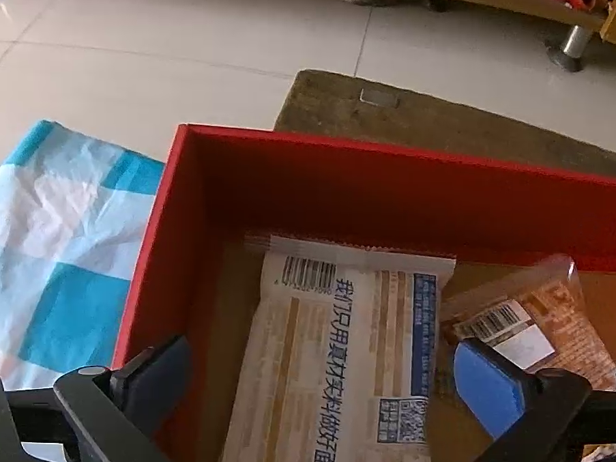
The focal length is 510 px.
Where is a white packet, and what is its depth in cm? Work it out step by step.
Pixel: (341, 368)
Endpoints: (242, 361), (432, 381)
Apparent span = sqrt((432 - 242)^2 + (381 - 361)^2) = 191 px
Actual span ≈ 8.0 cm
Distance from the camera = focal length * actual span / apparent span = 510 * 8.0 / 191 = 21.4 cm
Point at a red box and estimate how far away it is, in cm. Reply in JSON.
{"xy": [423, 190], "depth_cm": 23.7}
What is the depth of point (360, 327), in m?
0.220
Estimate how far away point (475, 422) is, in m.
0.219
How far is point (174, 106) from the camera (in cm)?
67.2
